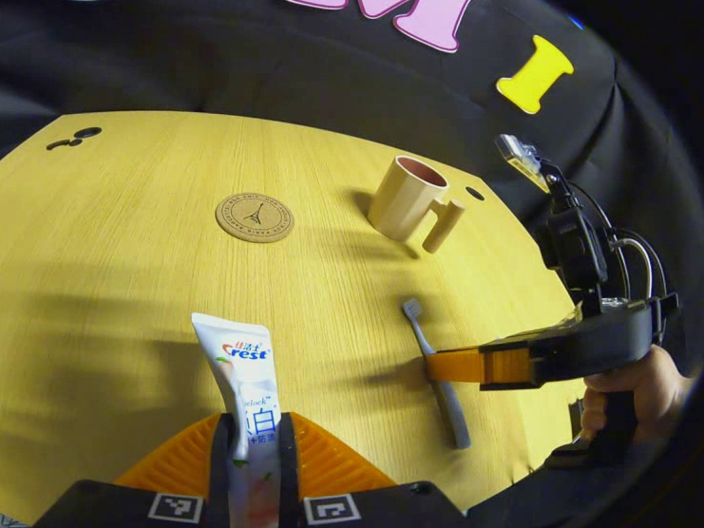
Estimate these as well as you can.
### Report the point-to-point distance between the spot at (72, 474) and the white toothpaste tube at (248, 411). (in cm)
15.5

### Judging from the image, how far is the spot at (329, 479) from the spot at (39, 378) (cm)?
21.9

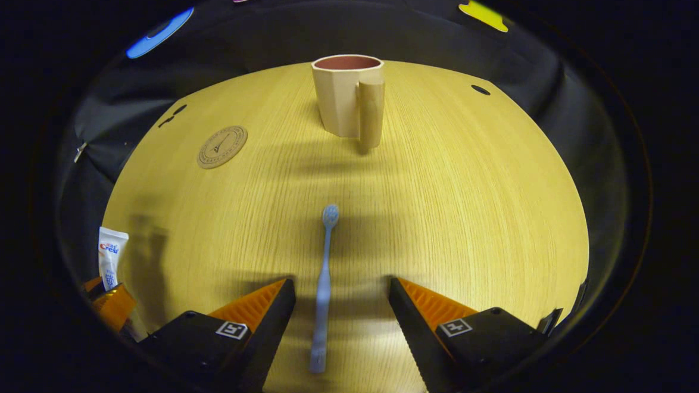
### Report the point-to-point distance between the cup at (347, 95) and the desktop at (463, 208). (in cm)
17.7

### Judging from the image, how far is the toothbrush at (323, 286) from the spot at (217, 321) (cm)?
9.6

